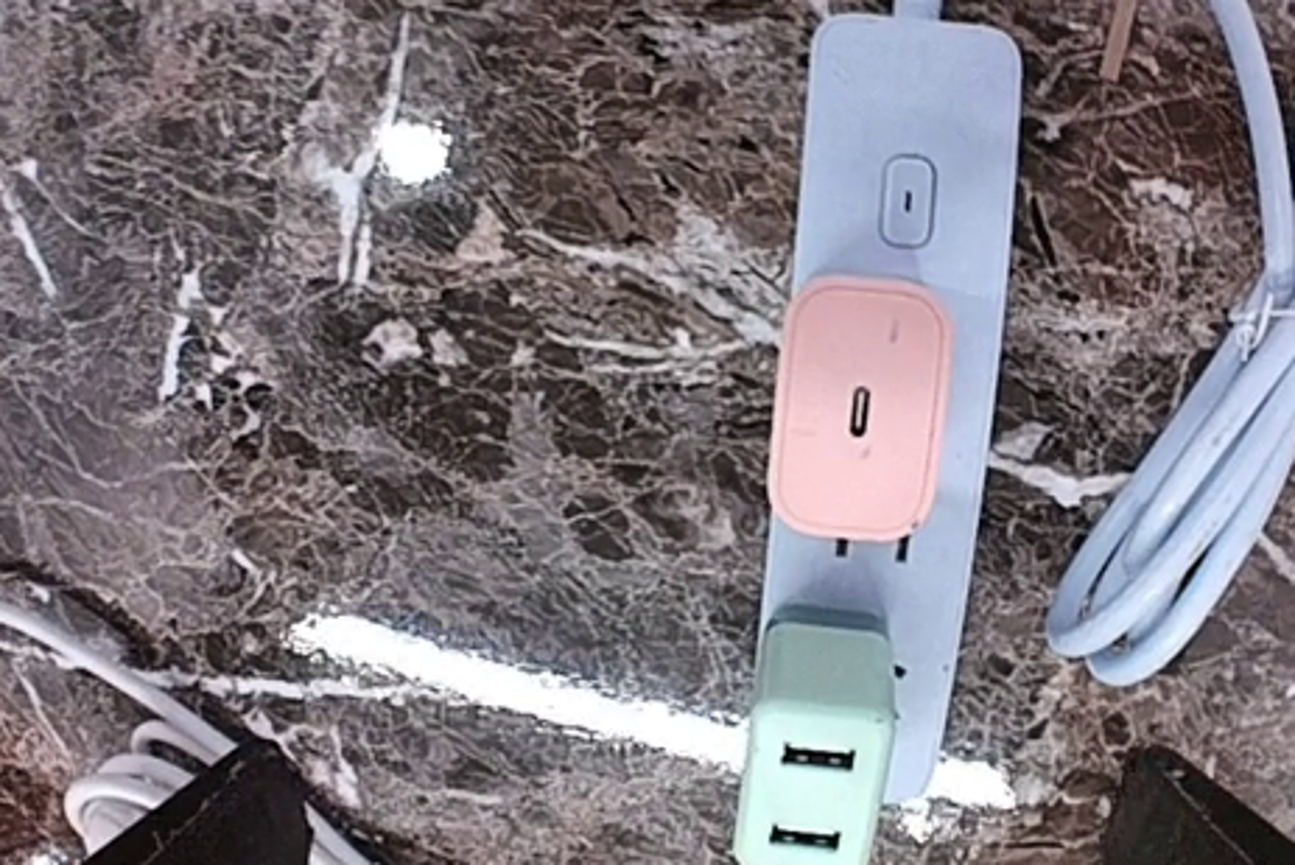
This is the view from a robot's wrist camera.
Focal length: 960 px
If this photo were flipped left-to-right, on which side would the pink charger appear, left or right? left
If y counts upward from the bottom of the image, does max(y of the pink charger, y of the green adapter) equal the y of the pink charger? yes
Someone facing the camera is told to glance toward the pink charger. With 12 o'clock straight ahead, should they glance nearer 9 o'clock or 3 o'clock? 9 o'clock
